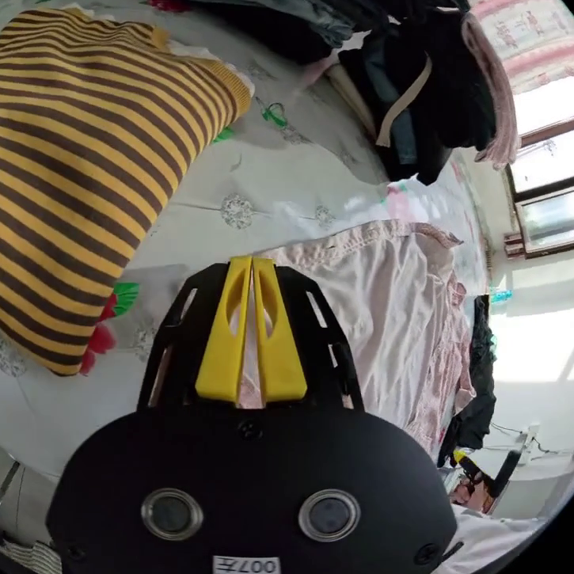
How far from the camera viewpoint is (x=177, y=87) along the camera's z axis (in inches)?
4.24

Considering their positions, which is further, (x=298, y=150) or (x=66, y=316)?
(x=298, y=150)

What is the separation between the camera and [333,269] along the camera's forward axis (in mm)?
281

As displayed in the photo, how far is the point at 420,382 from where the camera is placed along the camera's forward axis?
43.8 cm

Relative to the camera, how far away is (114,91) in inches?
3.15

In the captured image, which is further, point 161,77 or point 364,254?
point 364,254

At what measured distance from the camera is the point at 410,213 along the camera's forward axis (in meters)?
0.46

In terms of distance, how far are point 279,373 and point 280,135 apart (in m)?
0.28

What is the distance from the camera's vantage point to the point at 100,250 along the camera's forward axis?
0.324 ft

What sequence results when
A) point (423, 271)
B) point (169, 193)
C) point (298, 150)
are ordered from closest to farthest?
1. point (169, 193)
2. point (298, 150)
3. point (423, 271)

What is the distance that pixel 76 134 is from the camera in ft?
0.23

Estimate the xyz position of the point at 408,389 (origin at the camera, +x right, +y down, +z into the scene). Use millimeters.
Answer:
(254, 213, 404)

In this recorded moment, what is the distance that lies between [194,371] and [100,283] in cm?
9.6

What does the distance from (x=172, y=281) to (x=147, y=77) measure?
164 mm

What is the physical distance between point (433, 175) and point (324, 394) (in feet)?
1.63

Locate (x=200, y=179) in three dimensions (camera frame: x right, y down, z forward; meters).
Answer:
(-0.079, -0.100, 0.181)

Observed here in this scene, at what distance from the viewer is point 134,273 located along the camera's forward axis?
148 millimetres

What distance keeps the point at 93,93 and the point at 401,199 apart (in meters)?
0.53

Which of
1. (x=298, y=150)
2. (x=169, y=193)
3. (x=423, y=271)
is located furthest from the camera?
(x=423, y=271)

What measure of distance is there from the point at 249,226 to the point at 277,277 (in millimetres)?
122

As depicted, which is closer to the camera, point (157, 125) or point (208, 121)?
point (157, 125)

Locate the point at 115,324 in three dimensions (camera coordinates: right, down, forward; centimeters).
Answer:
(-12.9, 3.3, 13.7)

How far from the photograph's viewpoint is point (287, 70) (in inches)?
10.30
